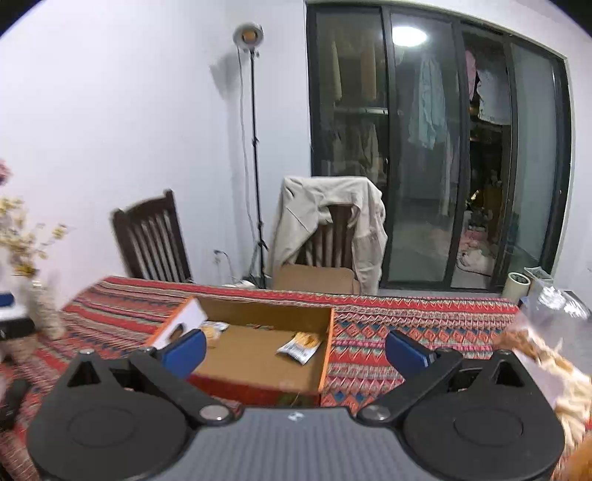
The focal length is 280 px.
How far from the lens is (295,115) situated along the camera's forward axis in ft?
5.595

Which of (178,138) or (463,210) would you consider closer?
(178,138)

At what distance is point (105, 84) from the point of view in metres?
0.675

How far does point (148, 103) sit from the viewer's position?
95.2cm

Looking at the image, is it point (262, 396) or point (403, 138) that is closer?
point (262, 396)

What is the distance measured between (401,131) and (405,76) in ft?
1.489

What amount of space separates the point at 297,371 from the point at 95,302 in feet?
2.238

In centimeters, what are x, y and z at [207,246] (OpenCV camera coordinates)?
(-56.8, -13.0, 166.7)

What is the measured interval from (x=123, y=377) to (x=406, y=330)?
1.957ft

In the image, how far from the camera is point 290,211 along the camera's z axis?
1309 millimetres

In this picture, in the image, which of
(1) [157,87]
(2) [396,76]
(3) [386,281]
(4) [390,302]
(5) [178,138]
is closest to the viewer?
(4) [390,302]

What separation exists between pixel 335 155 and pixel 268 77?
0.776 meters

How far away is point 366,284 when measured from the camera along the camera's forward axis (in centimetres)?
135.5

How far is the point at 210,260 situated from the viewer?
1731mm

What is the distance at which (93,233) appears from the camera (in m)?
0.790

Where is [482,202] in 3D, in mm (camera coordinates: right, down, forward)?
(2242, -784, 2717)

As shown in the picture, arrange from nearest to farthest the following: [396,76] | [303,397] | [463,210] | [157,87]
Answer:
[303,397] → [157,87] → [396,76] → [463,210]

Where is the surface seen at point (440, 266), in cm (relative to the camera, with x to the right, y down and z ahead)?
(121.3, -0.3, 210.2)

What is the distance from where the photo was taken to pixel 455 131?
66.78 inches

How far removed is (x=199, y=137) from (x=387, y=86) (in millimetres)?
1340

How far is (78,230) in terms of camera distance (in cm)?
71.6

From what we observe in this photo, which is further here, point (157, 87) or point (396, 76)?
point (396, 76)
